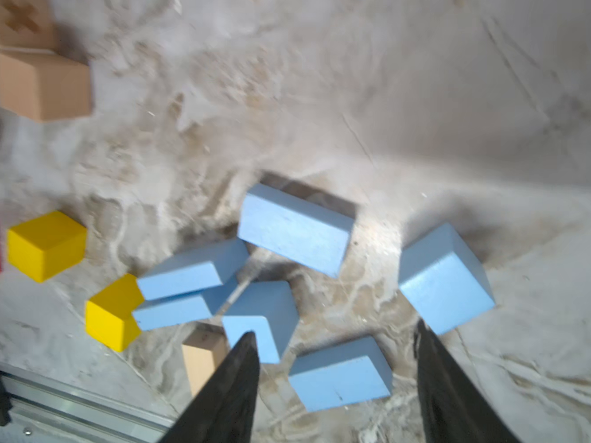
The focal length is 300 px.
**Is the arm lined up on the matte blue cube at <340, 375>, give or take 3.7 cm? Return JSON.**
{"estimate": false}

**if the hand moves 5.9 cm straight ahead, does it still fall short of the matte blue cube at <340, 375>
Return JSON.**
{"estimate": false}

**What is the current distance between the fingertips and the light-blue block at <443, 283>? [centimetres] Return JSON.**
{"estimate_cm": 5.7}

